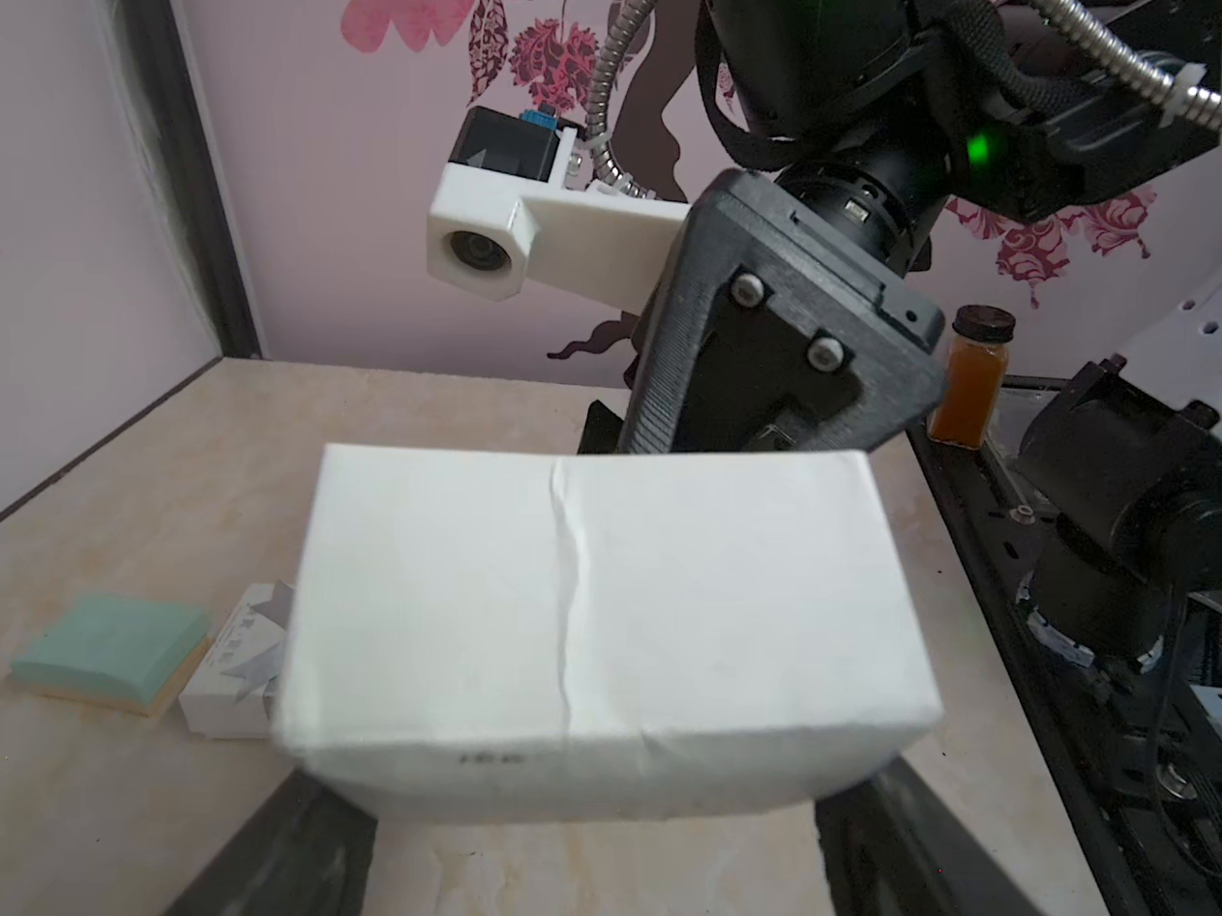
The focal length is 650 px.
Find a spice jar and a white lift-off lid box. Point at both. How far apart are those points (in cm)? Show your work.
Spice jar: pixel (983, 325), depth ≈ 52.9 cm
White lift-off lid box: pixel (583, 635), depth ≈ 6.8 cm
Offset in the image plane ≈ 32.8 cm
Depth offset = 52.9 - 6.8 = 46.1 cm
Total distance = √(offset in the image plane² + depth offset²) = √(32.8² + 46.1²) = 56.6 cm
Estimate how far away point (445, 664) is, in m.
0.065
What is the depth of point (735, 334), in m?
0.143
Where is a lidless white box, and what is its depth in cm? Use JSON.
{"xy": [228, 692], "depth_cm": 32.7}
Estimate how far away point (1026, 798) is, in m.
0.321
